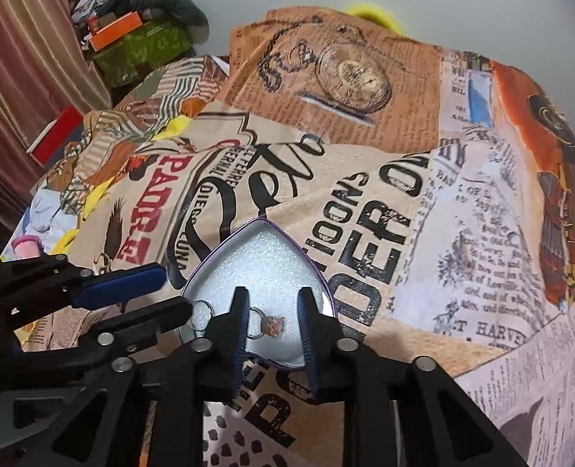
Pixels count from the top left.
Operator: For this photo, is the red box at x=55, y=135 or the newspaper-print cloth at x=425, y=227 closer to the camera?
Robot: The newspaper-print cloth.
Operator: Work out how far the heart-shaped purple box at x=261, y=261 is from the camera's viewpoint. I need it in cm. A rough figure will do. Don't use digits.
Robot: Seventeen centimetres.
Operator: What's the depth of the spot at pixel x=225, y=272 in this frame? I need it in cm. A rough figure will do. Don't use digits.
Robot: Seventeen centimetres.
Operator: does the spot at pixel x=111, y=151 exceed 140 centimetres in distance from the camera
(Y/N)
Robot: N.
